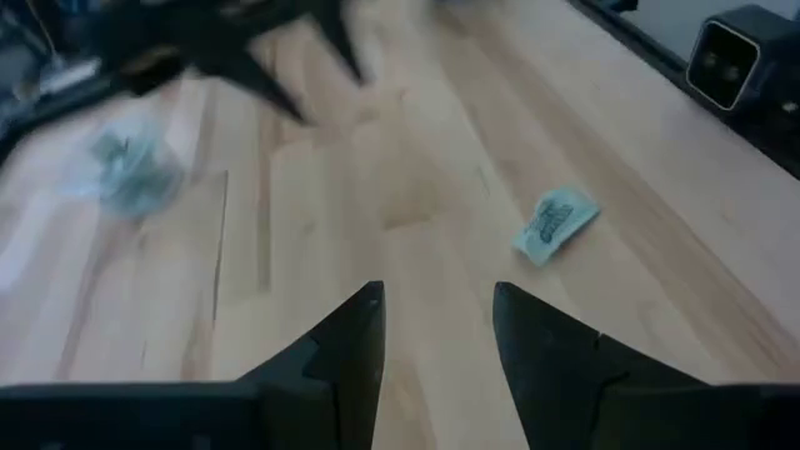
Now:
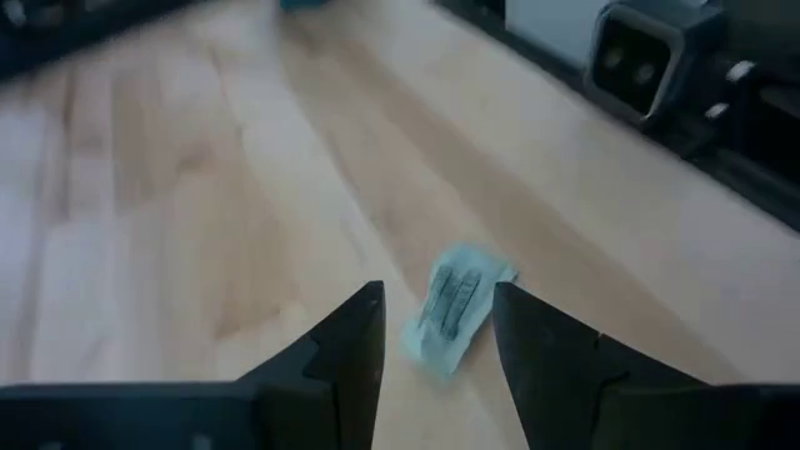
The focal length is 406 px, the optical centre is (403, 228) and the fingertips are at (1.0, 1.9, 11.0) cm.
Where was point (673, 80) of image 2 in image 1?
[753, 81]
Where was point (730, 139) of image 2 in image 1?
out of view
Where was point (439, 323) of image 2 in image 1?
[539, 231]
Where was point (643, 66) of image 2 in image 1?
[731, 69]
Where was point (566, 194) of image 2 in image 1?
[649, 163]
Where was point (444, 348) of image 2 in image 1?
[540, 248]
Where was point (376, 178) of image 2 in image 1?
[503, 137]
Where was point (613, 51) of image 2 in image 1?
[708, 56]
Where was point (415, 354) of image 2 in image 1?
[520, 247]
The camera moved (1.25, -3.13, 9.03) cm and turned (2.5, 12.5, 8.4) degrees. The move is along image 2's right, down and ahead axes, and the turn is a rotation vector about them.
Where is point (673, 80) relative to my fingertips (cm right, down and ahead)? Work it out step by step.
Same point in image 1: (753, 81)
Lens distortion: small
Corrected for the turn = (753, 81) rotated by (-2.5, -12.5, -8.4) degrees = (599, 83)
Parallax in x = 599 - 673 = -74 px
Pixels from centre = 599 - 403 = 196 px
Depth = (focal length * move right - pixels from centre * move ahead) / parallax = (406 * 1.25 - 196 * 9.03) / (-74) = (507.5 - 1769.88) / (-74) = -1262.38 / (-74) = 17.1 cm
Right of the camera = (x - centre x) * depth / focal length = (673 - 403) * 17.1 / 406 = 11.4 cm
Down from the camera = (y - centre y) * depth / focal length = (80 - 228) * 17.1 / 406 = -6.2 cm
Offset = (right, down, depth) - fingertips = (11.4, -6.2, 17.1) - (1.0, 1.9, 11.0) = (10.4, -8.1, 6.1) cm
Between the fingers? no
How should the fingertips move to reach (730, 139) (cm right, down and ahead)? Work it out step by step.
Same point in image 1: out of view, so can't triangulate
Depth by eye: about 18.1 cm
Right of the camera: about 14.8 cm
Down from the camera: about -4.0 cm
Offset = (right, down, depth) - fingertips = (14.8, -4.0, 18.1) - (1.0, 1.9, 11.0) = (13.8, -5.9, 7.1) cm
Between the fingers? no
